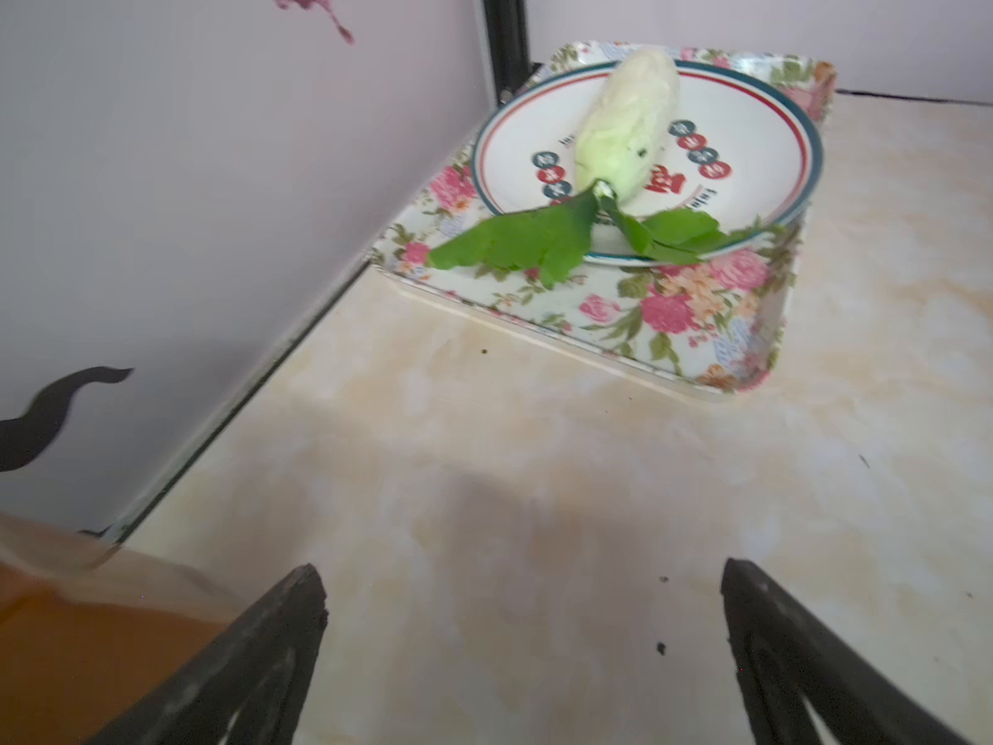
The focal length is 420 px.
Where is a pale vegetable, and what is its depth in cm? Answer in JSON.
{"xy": [624, 128], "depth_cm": 21.9}
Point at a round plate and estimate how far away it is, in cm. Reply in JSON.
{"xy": [740, 159], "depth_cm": 24.8}
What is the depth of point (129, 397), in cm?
22.5
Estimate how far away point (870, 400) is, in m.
0.169
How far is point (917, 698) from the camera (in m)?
0.118
